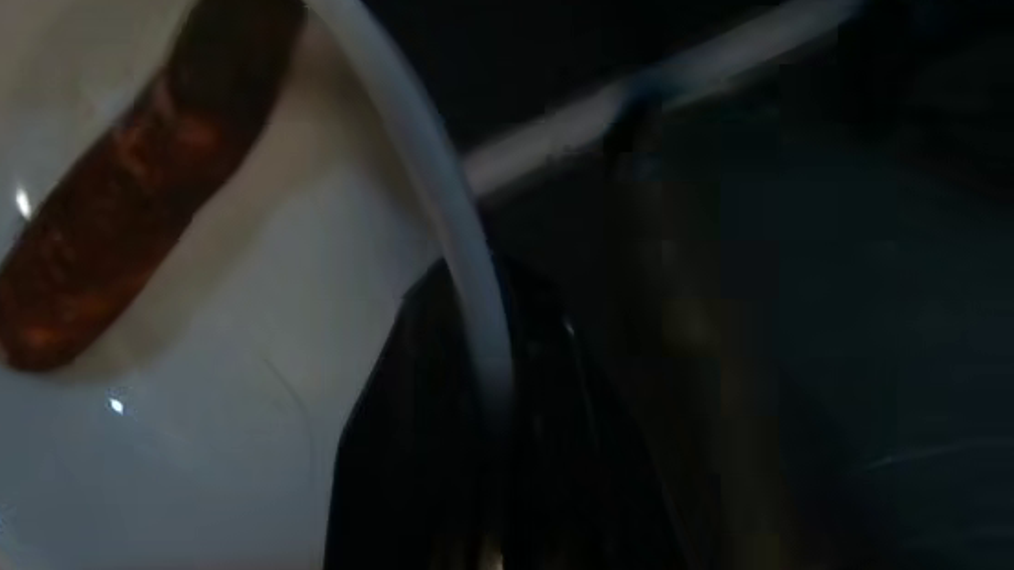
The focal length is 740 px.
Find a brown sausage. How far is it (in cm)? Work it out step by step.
Position in the image: (116, 215)
Edges: (101, 136), (197, 210)
Size in pixels = sqrt((197 - 101)^2 + (210 - 136)^2) = 121 px
Actual size: about 2.2 cm
Distance from the camera = focal length * actual size / size in pixels = 740 * 2.2 / 121 = 13.5 cm
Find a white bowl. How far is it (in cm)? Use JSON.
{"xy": [79, 462], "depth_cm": 16.0}
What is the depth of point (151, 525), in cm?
15.5
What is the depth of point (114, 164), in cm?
13.2
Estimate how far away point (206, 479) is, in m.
0.152
